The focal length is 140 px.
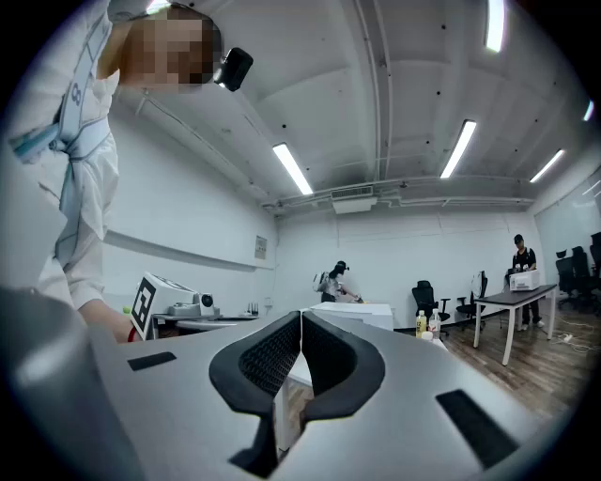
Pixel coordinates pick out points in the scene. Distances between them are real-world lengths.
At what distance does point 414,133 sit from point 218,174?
3.67 metres

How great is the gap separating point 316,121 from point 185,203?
2330mm

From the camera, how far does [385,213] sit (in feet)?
10.08

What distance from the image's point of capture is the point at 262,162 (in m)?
2.38

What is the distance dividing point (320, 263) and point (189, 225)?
2771 millimetres

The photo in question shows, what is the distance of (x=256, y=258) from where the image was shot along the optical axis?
3.17m

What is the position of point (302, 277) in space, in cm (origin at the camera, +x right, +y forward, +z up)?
(1.4, 343.1, -87.6)

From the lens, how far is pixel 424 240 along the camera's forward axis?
2.58 m

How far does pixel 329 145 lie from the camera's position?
7.022ft

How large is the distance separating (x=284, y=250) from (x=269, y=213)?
1.06 metres

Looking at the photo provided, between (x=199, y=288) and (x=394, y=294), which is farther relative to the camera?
(x=394, y=294)

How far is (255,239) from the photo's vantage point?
10.417 feet

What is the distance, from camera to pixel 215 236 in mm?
2240

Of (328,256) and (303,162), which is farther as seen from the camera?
(328,256)

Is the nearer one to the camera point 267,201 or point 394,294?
point 394,294

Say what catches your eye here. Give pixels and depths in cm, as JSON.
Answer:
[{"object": "table", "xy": [348, 313], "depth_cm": 63.8}]

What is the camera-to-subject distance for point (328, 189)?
263.9 centimetres

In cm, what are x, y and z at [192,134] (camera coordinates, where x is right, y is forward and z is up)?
(-166.8, 150.3, 162.7)
